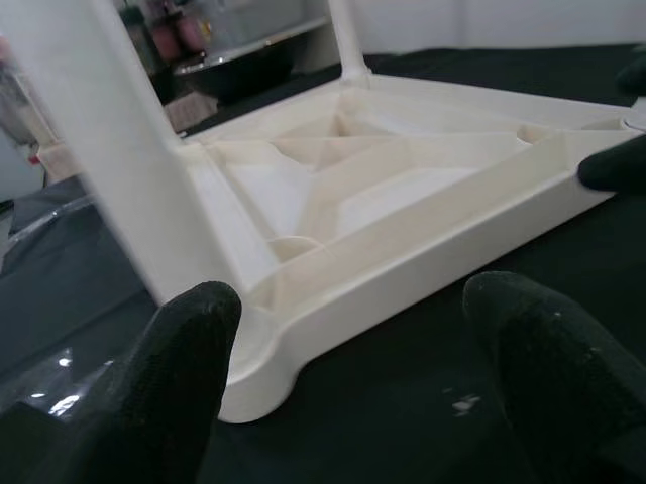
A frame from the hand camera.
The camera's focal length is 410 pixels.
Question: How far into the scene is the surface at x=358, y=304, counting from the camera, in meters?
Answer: 0.213

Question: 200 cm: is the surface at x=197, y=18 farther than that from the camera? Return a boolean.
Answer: false

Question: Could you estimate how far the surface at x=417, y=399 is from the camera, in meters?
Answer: 0.186

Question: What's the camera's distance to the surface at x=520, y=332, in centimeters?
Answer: 7.7

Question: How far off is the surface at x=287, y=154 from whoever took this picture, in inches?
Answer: 15.8

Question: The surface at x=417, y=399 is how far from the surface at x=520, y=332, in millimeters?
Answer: 122

